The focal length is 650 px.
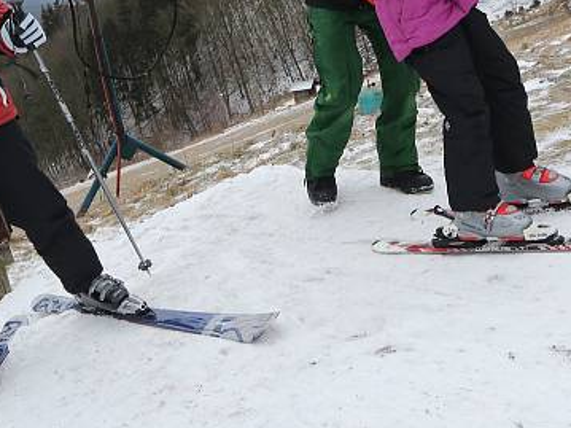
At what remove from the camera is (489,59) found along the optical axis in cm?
331

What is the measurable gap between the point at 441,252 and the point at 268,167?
2331mm

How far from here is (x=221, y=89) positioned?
4657cm

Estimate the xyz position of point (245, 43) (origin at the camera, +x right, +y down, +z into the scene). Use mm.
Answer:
(-2948, -12525, 47475)

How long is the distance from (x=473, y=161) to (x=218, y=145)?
16078mm

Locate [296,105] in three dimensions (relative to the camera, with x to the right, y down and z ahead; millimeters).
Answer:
(380, -4344, 26330)

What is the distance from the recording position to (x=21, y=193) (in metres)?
3.03

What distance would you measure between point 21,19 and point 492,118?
96.4 inches

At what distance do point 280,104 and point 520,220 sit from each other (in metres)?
30.5

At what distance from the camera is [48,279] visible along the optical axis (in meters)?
4.64

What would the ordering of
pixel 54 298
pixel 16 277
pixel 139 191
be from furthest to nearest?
pixel 139 191 → pixel 16 277 → pixel 54 298

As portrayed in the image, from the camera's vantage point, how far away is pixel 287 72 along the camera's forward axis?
149 feet

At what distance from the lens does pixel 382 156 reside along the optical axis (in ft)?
14.2

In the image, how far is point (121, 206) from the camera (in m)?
7.75

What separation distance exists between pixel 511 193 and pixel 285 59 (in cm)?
4398

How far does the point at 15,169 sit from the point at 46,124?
38.3m

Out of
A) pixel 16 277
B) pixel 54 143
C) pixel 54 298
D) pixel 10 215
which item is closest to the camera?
pixel 10 215

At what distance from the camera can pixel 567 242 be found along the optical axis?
297 cm

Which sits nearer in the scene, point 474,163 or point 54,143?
point 474,163

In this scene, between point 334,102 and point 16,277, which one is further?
point 16,277

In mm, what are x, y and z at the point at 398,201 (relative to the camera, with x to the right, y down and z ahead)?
(651, -87, 4103)

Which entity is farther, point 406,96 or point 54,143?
point 54,143

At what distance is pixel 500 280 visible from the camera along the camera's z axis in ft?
9.28
